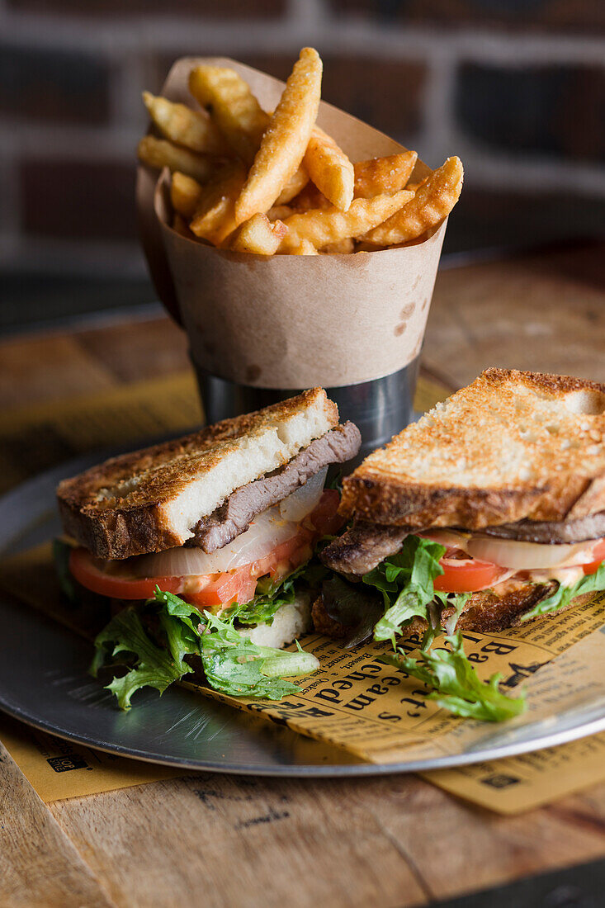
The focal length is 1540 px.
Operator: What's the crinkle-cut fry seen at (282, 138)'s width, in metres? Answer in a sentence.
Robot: A grasp on the crinkle-cut fry seen at (282, 138) requires a jaw opening of about 0.016 m.
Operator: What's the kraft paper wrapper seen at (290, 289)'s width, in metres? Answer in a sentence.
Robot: A grasp on the kraft paper wrapper seen at (290, 289) requires a jaw opening of about 0.114 m.
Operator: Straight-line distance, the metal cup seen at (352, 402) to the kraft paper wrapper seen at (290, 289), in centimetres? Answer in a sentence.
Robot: A string stretched from the metal cup seen at (352, 402) to the kraft paper wrapper seen at (290, 289) would measure 5.6 cm.
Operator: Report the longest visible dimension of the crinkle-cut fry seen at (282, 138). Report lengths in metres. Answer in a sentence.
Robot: Tip to tip, the crinkle-cut fry seen at (282, 138) measures about 0.067 m.
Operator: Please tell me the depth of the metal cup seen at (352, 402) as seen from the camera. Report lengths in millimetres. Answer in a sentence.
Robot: The metal cup seen at (352, 402) has a depth from the camera of 610 mm.
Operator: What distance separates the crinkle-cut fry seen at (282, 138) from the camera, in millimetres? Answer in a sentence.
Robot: Looking through the camera, the crinkle-cut fry seen at (282, 138) is about 567 mm away.
